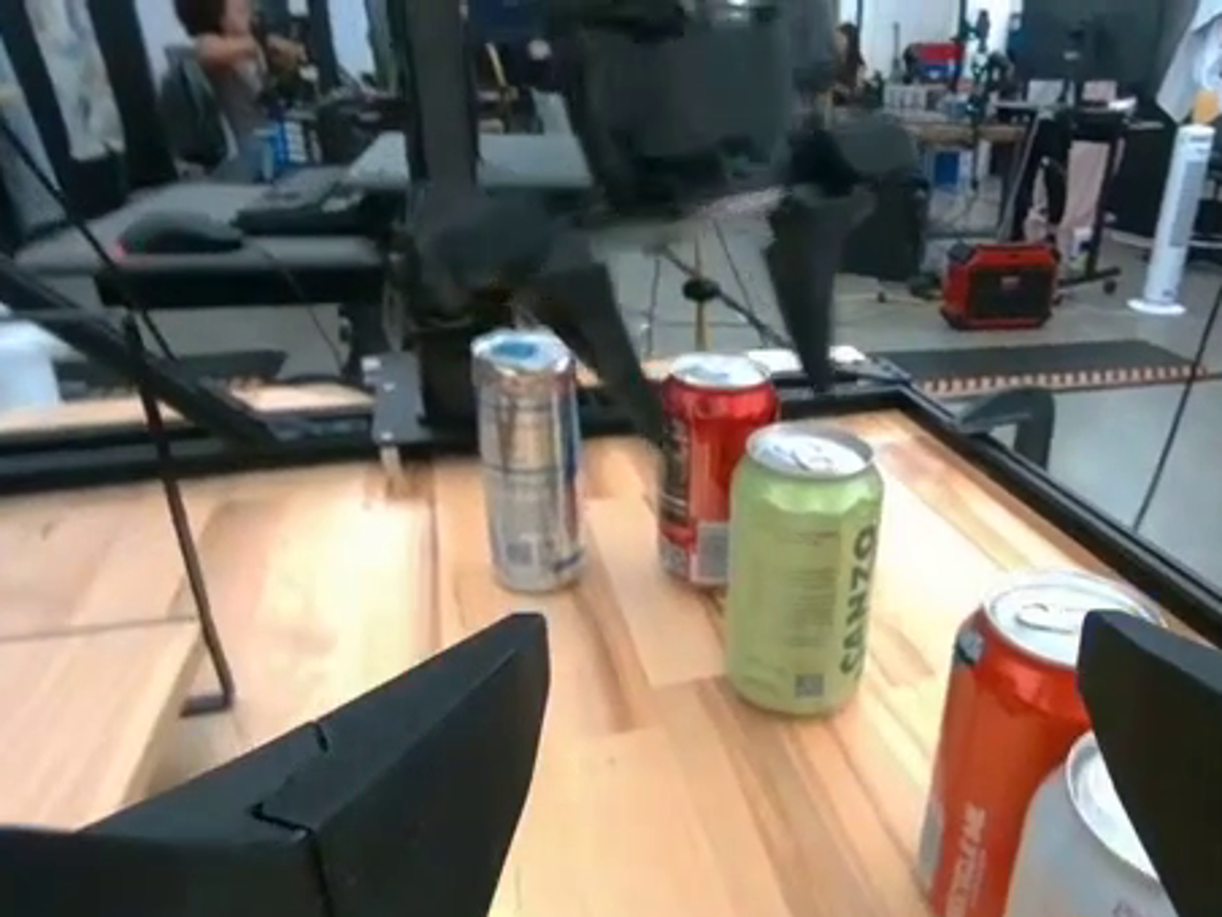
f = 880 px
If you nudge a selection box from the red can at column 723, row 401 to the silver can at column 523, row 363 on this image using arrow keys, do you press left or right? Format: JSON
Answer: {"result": "left"}
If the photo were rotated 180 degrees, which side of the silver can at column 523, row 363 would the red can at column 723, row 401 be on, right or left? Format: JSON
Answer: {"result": "left"}
